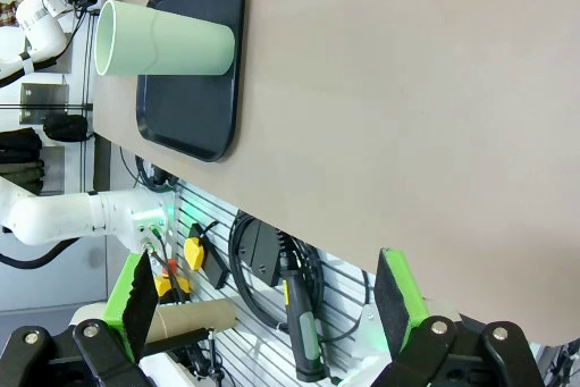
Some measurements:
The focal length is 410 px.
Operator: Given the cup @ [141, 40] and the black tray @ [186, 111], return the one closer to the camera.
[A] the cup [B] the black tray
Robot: A
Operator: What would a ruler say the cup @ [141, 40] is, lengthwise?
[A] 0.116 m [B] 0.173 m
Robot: B
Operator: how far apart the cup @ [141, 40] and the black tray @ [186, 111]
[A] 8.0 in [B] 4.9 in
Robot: A
